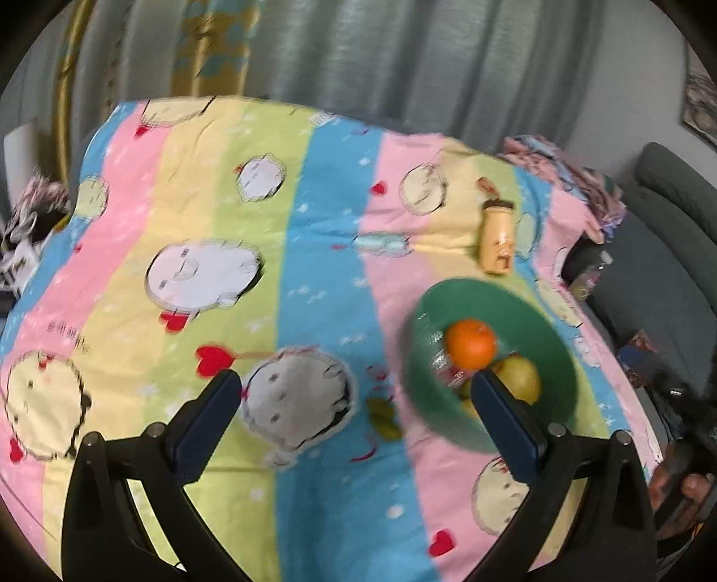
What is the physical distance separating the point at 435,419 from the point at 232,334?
21.7 centimetres

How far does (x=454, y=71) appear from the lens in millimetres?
675

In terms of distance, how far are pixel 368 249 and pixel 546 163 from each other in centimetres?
57.1

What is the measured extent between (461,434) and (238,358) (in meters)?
0.22

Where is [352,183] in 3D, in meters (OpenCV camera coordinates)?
(-0.012, -0.178, 0.423)

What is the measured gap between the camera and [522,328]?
1.029 feet

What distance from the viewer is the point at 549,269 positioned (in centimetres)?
61.4

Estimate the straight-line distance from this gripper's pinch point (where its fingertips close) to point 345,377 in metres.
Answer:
0.14

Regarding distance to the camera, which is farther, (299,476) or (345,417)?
(345,417)

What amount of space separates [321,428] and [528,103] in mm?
1355

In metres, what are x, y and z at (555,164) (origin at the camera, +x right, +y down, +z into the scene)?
(0.532, -0.350, 0.545)

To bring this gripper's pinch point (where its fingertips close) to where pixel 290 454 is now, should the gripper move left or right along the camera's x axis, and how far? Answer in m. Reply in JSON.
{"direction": "left", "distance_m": 0.057}

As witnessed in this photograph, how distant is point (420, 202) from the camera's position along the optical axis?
451mm

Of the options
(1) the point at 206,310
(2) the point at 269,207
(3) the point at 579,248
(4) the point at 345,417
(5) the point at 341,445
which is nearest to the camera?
(5) the point at 341,445

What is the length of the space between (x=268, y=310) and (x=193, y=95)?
71.5 cm

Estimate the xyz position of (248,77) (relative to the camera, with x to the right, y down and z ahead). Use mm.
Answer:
(-329, -639, 577)

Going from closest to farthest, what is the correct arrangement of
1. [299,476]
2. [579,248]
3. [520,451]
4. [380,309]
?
[520,451], [299,476], [380,309], [579,248]

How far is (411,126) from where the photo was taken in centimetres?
82.0

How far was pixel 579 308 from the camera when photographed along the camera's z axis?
0.55 metres

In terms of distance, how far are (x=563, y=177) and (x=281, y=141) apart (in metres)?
0.69

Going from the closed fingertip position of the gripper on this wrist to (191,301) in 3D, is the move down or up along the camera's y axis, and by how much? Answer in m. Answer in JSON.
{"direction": "up", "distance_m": 0.025}

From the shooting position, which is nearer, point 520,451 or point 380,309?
point 520,451

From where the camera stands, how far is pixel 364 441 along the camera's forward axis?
0.715 ft

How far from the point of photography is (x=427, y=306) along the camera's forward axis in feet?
0.89

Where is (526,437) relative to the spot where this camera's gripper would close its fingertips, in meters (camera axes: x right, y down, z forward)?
(0.049, 0.008, -0.069)

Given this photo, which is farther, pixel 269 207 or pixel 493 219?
pixel 493 219

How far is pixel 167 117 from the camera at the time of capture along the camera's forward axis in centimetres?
31.4
